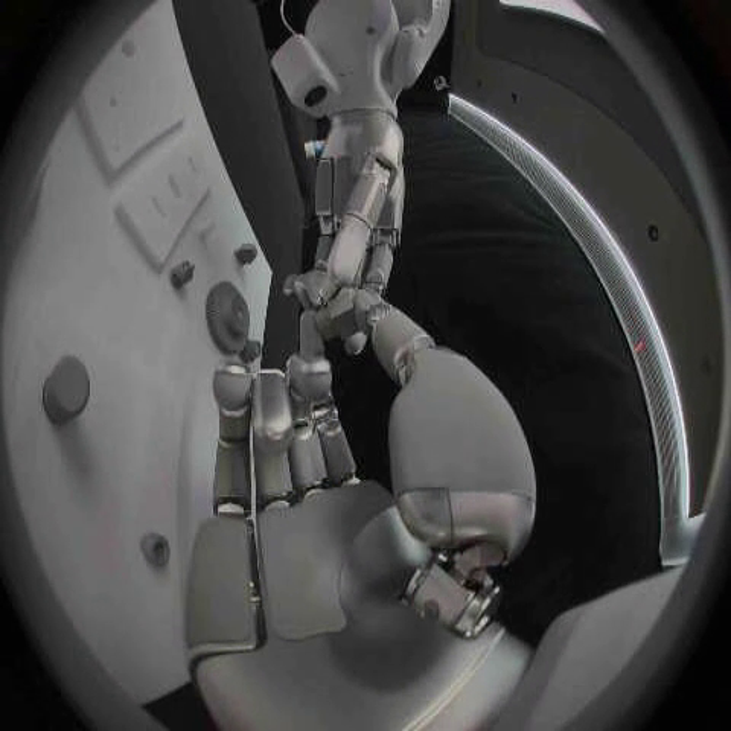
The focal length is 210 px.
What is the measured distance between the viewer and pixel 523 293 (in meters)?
0.702

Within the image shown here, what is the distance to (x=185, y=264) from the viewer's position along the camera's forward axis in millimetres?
115

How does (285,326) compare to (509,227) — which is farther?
(509,227)

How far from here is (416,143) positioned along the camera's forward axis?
119.7cm

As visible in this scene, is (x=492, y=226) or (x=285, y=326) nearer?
(x=285, y=326)

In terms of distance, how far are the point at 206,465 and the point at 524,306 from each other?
1.014 metres

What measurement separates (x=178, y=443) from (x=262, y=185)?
36.5 centimetres

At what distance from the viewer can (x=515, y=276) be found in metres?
0.734

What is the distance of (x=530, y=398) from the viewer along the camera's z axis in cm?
56.9

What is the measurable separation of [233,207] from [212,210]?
5.1 cm

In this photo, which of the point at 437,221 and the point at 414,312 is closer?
the point at 414,312

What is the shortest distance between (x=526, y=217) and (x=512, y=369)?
2.820 feet

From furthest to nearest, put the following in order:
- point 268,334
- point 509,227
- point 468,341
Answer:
point 509,227 → point 468,341 → point 268,334

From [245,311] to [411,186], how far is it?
3.920 feet

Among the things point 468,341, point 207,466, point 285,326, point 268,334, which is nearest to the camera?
point 207,466

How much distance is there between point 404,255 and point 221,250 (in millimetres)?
790

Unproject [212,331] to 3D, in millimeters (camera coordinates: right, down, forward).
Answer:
(-135, -24, 160)

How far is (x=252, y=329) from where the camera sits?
23.9 cm

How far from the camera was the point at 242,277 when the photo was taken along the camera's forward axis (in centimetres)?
22.4

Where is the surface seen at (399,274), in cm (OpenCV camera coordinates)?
(16.5, -29.2, 80.1)

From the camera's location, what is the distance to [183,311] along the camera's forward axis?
12.5cm

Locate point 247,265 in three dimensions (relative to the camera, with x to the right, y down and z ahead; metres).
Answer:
(-0.148, -0.104, 0.237)

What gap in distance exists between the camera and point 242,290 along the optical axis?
223mm
